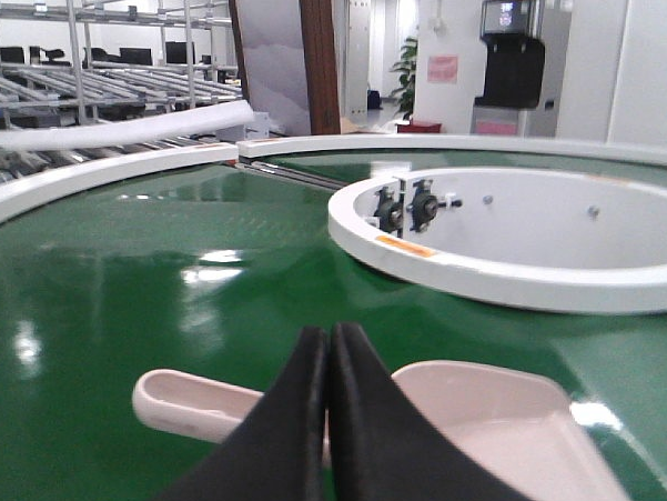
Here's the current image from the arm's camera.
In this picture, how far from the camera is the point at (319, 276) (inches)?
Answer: 25.8 in
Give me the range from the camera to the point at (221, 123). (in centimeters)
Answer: 177.2 cm
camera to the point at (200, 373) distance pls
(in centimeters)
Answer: 45.5 cm
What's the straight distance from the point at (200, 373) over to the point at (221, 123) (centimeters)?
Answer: 143.8 cm
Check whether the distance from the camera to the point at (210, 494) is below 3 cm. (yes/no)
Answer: no
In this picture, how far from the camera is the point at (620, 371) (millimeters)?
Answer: 469 mm
